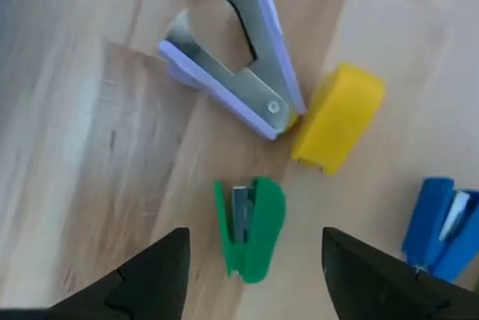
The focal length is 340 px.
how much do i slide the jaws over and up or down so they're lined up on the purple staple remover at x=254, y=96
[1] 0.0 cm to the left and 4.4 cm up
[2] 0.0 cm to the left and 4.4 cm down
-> 1
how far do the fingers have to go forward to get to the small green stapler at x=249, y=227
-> 1.3 cm
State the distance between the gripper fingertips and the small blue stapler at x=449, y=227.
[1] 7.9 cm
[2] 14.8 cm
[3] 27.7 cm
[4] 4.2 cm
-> 1
